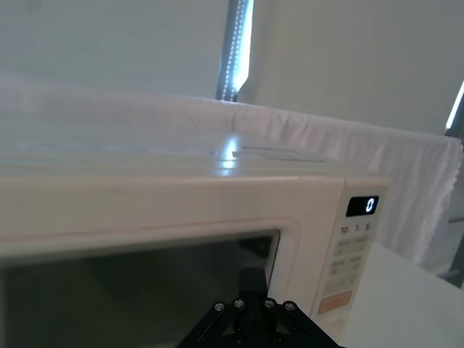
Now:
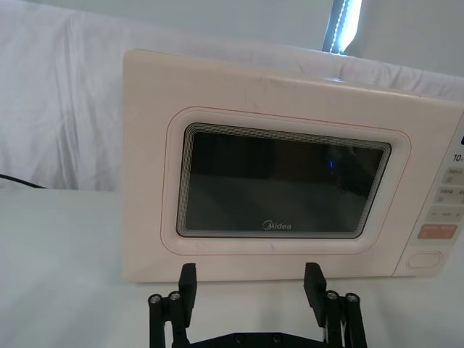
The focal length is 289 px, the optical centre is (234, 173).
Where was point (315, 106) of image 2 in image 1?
[181, 209]
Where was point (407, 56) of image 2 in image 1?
[296, 96]
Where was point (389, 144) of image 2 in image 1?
[278, 230]
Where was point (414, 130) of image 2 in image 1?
[300, 213]
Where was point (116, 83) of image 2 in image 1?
out of view
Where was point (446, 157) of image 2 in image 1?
[334, 232]
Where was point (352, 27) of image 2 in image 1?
[243, 69]
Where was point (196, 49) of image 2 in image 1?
[57, 102]
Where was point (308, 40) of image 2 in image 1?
[201, 82]
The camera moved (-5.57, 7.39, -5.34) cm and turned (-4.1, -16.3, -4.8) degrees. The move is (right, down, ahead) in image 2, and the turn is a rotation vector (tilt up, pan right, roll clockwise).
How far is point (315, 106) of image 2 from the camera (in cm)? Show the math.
Match in image 1: (181, 209)
Lens distortion: small
With the camera's turn undone = (181, 209) rotated by (4.1, 16.3, 4.8) degrees = (262, 187)
Disparity in y = 187 − 106 = 81 px
Pixels from centre = 187 − 173 = 14 px
Depth = (focal length × move down − pixels from centre × move ahead) / disparity = (289 × 7.39 − 14 × (-5.34)) / 81 = (2135.71 − (-74.76)) / 81 = 2210.47 / 81 = 27.3 cm
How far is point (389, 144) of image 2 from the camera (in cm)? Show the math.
Match in image 1: (278, 230)
Lens distortion: small
With the camera's turn undone = (278, 230) rotated by (4.1, 16.3, 4.8) degrees = (363, 220)
Disparity in y = 220 − 144 = 76 px
Pixels from centre = 220 − 173 = 47 px
Depth = (focal length × move down − pixels from centre × move ahead) / disparity = (289 × 7.39 − 47 × (-5.34)) / 76 = (2135.71 − (-250.98)) / 76 = 2386.69 / 76 = 31.4 cm
